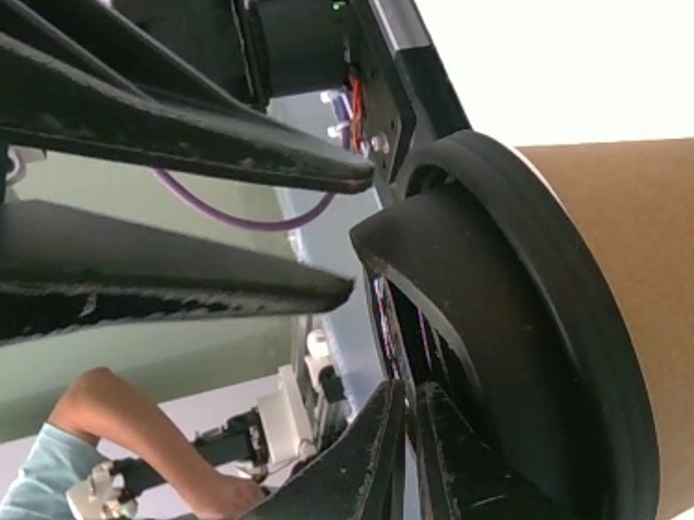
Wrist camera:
Does the camera see the spot at [123, 350] from a shorter distance than the spot at [567, 459]? nope
Does the spot at [280, 445] or the spot at [639, 184] sit farther from the camera? spot at [280, 445]
What depth does the camera see the spot at [502, 167] at? I need it in cm. Digits only. 11.4
So how far away from us is the spot at [176, 134] in this picture? I need it in cm. Digits only. 11.4
Please give distance of the spot at [123, 350] from the spot at [280, 445]. I need it in cm. Digits only. 136.5
